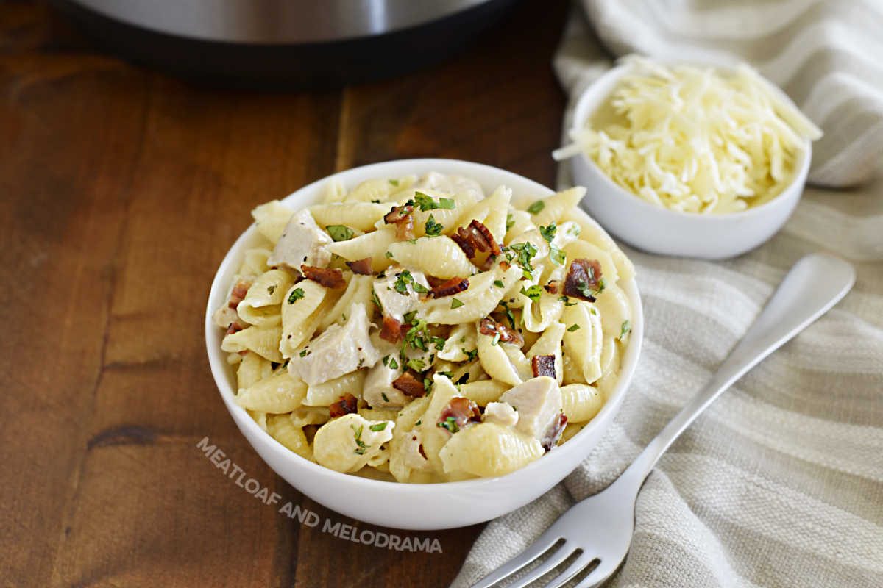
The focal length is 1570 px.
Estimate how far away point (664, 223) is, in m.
0.616
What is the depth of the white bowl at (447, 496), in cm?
50.0
